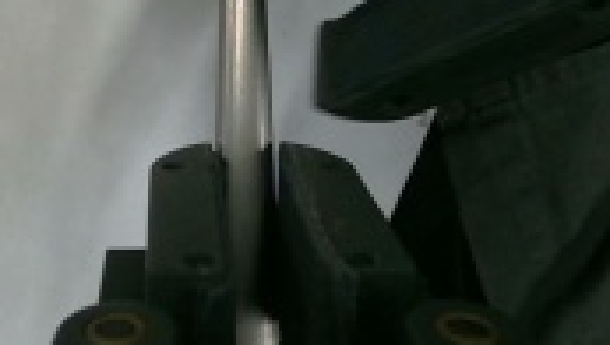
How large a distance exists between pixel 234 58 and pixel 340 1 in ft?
0.243

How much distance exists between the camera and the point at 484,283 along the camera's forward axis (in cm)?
25.0

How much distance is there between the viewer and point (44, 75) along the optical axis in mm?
136

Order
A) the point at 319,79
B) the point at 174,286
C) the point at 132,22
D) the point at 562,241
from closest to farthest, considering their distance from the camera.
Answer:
the point at 174,286 → the point at 319,79 → the point at 132,22 → the point at 562,241

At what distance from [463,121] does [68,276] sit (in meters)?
0.149

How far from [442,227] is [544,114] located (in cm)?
4.7

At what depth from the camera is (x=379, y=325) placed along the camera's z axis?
0.232 feet

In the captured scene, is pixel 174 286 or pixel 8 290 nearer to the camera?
pixel 174 286

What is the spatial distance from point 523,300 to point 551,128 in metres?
0.054

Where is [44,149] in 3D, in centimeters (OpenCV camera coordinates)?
(-4.8, -0.4, 13.6)

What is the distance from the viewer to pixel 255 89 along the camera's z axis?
0.303 feet

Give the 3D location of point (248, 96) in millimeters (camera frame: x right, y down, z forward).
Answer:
(-7, -9, 92)

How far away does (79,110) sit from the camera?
0.139 metres

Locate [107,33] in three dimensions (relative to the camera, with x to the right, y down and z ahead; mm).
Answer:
(-38, -26, 141)

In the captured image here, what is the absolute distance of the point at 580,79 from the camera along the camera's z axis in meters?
0.253

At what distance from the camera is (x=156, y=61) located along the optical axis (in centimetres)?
14.5

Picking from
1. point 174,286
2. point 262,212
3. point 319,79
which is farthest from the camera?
point 319,79

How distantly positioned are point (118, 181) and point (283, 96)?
38 mm

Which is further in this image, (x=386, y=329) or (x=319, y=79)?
(x=319, y=79)

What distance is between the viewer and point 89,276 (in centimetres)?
14.0

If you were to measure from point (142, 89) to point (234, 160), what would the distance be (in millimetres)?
58

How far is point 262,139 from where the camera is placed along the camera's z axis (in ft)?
0.306

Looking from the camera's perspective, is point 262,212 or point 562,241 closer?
point 262,212
